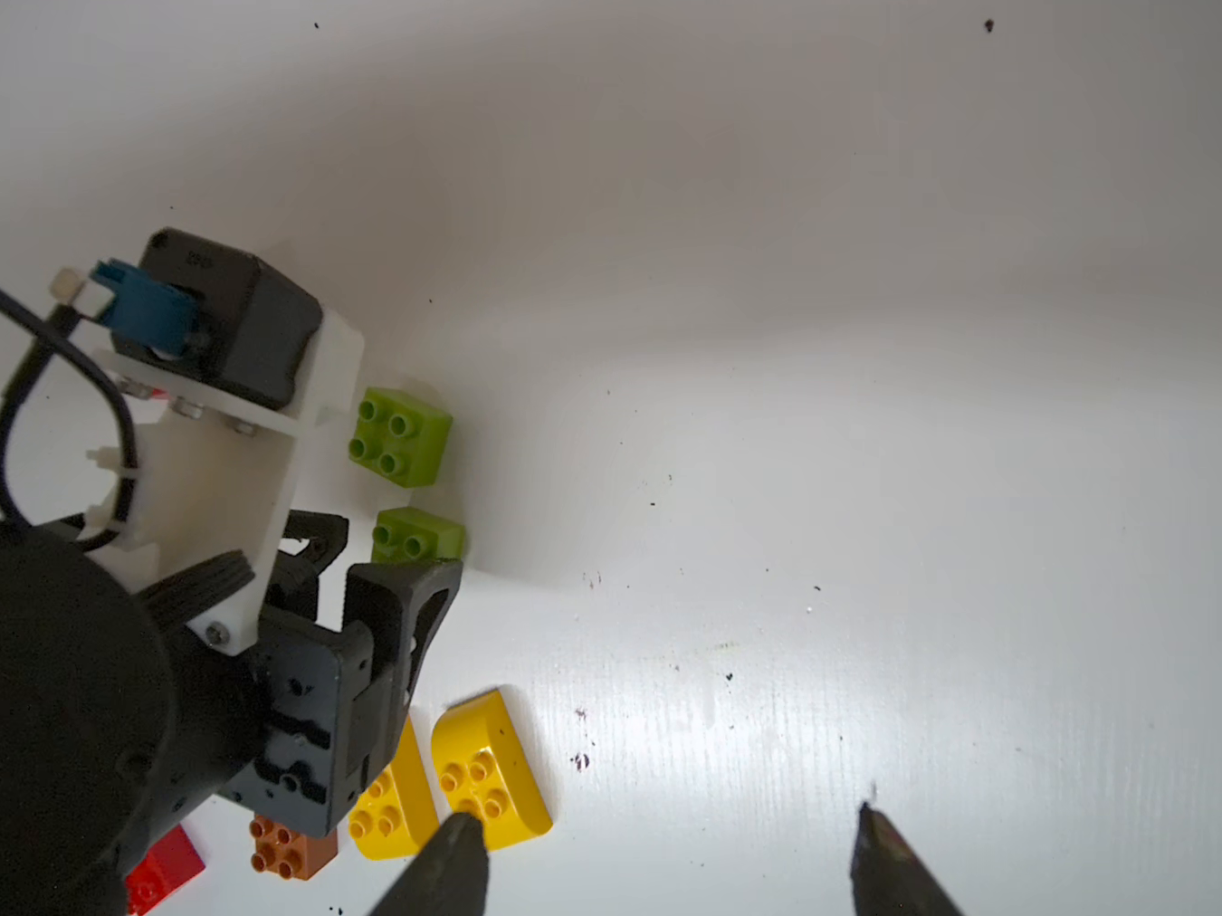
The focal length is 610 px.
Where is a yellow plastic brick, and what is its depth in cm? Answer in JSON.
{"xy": [487, 780], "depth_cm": 26.4}
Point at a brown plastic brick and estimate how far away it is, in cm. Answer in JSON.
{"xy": [294, 855], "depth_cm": 29.7}
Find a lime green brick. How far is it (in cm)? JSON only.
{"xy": [403, 425], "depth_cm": 25.7}
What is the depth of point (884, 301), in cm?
22.1
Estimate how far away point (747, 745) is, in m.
0.249
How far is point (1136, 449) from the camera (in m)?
0.206
